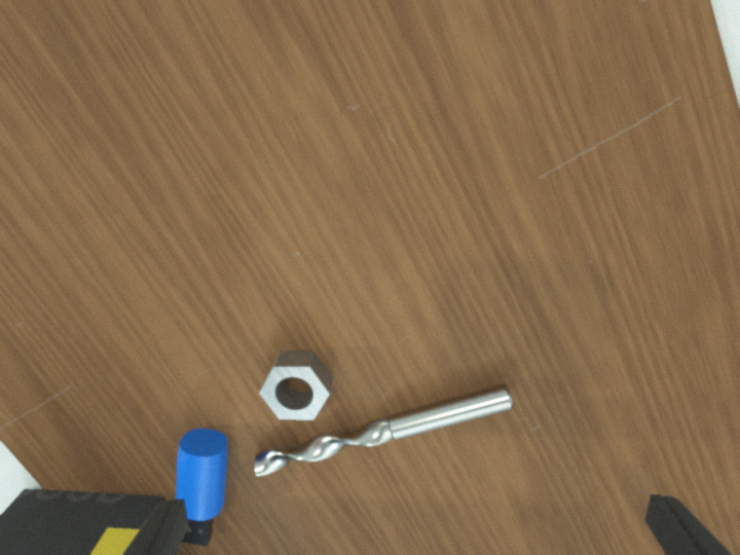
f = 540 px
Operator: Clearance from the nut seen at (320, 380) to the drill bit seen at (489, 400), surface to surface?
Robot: 0.4 inches.
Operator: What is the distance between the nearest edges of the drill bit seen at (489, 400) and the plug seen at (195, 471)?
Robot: 0.3 inches.
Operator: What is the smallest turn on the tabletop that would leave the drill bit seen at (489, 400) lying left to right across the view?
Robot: 20 deg.
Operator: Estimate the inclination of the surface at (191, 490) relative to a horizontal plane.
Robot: 3 deg.
